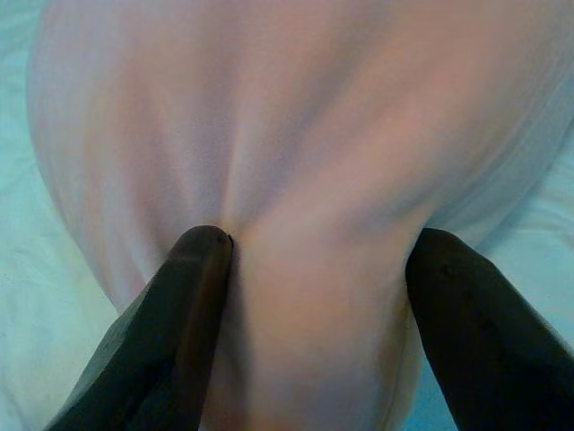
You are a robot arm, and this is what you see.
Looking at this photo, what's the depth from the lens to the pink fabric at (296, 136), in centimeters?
8.5
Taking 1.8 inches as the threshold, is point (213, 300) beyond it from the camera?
yes
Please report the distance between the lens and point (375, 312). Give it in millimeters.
84
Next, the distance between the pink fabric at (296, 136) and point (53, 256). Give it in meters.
0.217
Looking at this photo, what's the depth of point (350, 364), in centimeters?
8.2
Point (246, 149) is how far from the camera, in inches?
3.6
